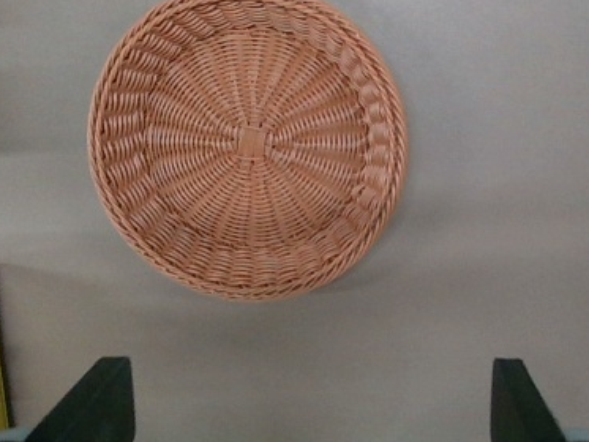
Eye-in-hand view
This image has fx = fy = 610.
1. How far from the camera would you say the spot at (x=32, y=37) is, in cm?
Around 61.6 cm
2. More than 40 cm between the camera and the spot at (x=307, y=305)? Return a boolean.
True
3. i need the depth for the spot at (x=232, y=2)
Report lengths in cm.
Around 53.8 cm
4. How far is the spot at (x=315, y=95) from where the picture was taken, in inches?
Around 23.0 in
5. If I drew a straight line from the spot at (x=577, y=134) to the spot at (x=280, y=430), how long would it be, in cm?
Around 44.3 cm
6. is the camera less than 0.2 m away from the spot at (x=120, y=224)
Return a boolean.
False
